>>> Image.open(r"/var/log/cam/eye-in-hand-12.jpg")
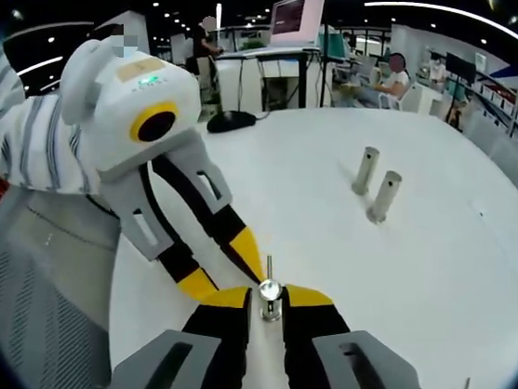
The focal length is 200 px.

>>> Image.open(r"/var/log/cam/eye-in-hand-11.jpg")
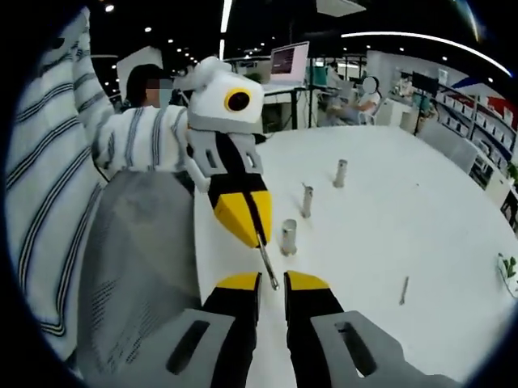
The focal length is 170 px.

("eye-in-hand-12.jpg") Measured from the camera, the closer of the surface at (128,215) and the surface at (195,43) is the surface at (128,215).
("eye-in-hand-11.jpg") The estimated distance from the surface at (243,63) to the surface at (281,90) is 201.3 inches.
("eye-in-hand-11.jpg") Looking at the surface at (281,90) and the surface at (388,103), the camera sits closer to the surface at (281,90).
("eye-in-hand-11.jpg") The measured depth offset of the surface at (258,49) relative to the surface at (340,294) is 143.8 inches.
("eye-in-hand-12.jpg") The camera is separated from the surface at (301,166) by 11.6 inches.
